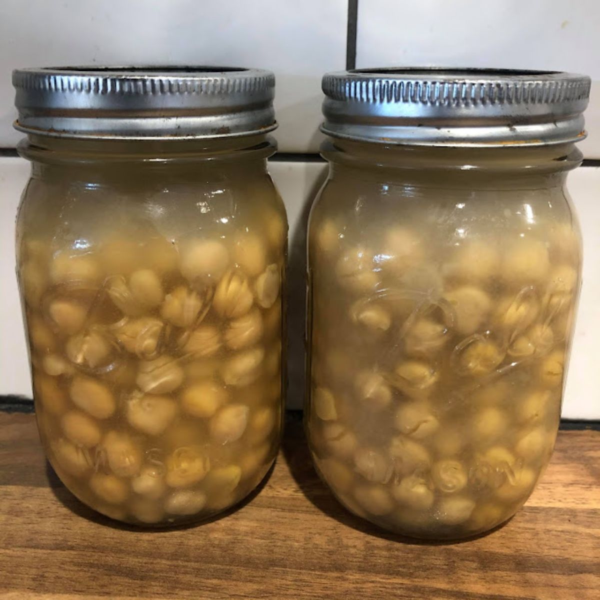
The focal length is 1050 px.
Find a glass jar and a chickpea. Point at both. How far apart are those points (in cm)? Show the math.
Glass jar: at (438, 300), depth ~ 28.9 cm
Chickpea: at (473, 262), depth ~ 28.5 cm
Offset in the image plane ~ 1.4 cm
Depth offset = 28.9 - 28.5 = 0.4 cm
Straight-line distance = sqrt(offset in the image plane**2 + depth offset**2) = sqrt(1.4**2 + 0.4**2) = 1.5 cm
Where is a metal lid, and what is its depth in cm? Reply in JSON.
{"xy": [456, 105], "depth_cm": 26.9}
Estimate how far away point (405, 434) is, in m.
0.305
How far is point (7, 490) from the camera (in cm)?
34.3
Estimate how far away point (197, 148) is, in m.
0.287
